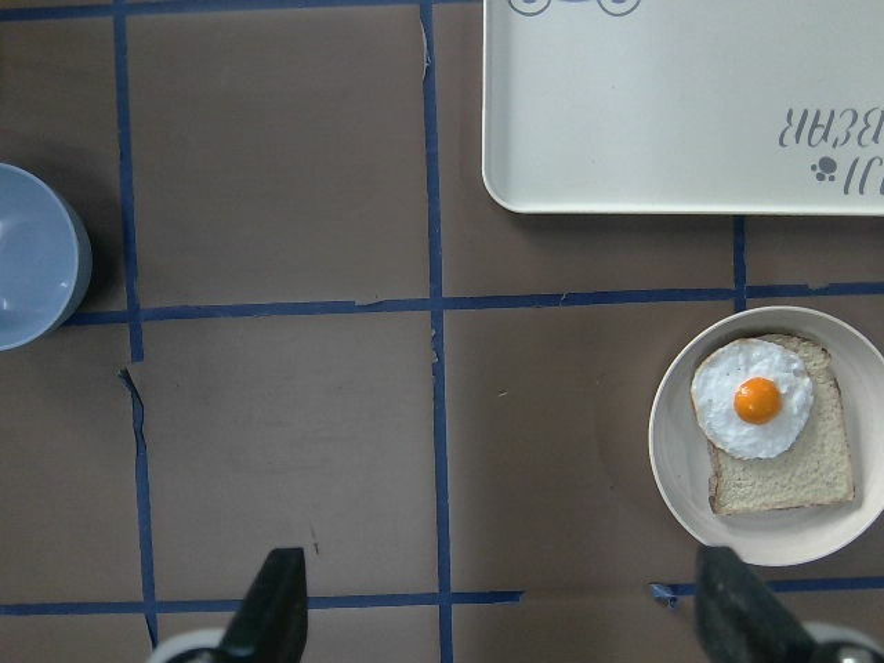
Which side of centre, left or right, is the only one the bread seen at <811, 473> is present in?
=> Right.
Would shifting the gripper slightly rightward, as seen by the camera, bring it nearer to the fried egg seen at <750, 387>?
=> Yes.
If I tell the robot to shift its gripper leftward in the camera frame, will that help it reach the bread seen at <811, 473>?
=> No.
